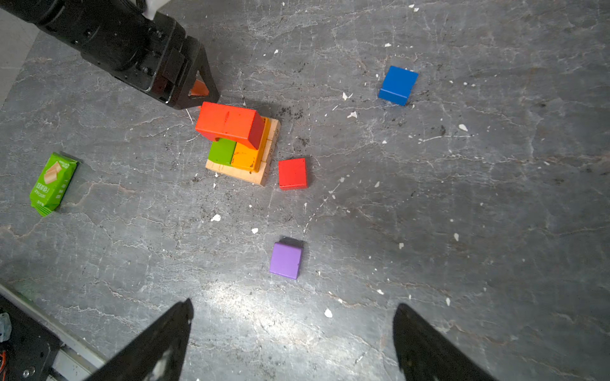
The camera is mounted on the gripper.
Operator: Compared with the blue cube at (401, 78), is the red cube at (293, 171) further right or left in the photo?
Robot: left
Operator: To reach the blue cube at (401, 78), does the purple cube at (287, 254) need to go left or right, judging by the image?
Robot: right
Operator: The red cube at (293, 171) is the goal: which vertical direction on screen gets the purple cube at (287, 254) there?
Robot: up
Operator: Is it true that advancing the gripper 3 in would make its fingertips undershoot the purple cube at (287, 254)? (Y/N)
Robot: Y
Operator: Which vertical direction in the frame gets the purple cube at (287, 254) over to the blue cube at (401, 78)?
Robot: up
